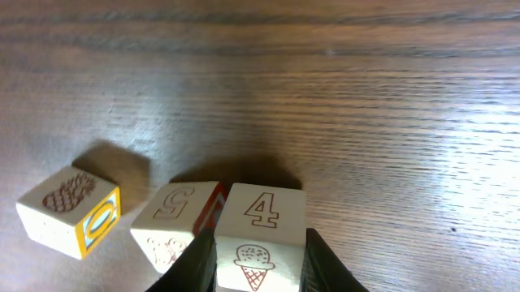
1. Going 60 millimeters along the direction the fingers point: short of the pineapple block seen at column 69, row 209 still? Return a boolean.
false
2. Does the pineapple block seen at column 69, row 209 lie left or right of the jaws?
The pineapple block seen at column 69, row 209? left.
